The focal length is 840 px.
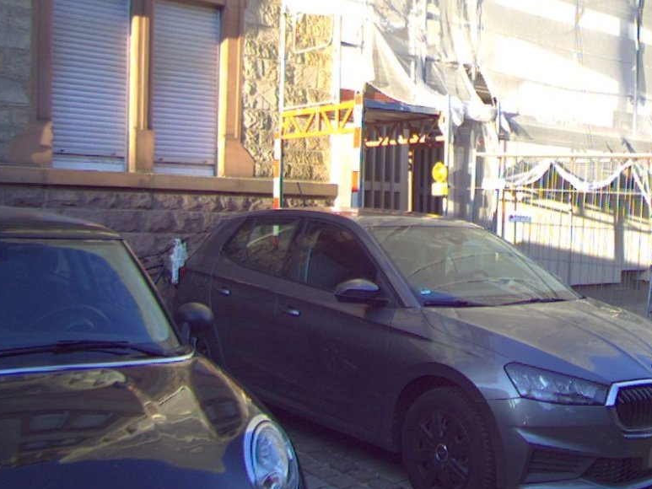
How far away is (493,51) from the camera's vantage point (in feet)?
37.0

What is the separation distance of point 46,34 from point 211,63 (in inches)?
69.6

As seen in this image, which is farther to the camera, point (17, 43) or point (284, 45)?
point (284, 45)

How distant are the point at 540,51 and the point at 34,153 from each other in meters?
7.07

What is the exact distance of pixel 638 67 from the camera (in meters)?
10.9

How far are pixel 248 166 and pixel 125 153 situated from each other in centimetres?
131

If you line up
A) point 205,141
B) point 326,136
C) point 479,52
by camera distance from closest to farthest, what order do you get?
point 205,141
point 326,136
point 479,52

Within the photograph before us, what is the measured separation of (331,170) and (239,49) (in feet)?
5.69

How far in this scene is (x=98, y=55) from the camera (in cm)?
876

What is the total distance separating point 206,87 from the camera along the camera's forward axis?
30.8 feet

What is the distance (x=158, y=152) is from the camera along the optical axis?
9.14 meters

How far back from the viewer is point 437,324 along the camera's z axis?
14.2 ft

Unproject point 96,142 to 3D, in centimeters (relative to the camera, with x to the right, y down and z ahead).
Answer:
(-229, -99, 881)

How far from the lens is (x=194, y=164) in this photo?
371 inches

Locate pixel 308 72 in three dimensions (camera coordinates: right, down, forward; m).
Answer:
(-0.19, -1.94, 9.89)

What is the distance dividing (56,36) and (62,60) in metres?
0.22

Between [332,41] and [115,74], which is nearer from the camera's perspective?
[115,74]

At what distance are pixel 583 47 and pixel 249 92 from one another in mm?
4160

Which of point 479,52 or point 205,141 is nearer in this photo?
point 205,141

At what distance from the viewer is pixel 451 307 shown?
4320 mm

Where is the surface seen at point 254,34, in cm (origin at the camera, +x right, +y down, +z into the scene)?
(-77, -225, 949)

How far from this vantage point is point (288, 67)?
31.9 feet

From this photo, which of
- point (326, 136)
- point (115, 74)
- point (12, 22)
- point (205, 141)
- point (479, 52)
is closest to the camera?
point (12, 22)
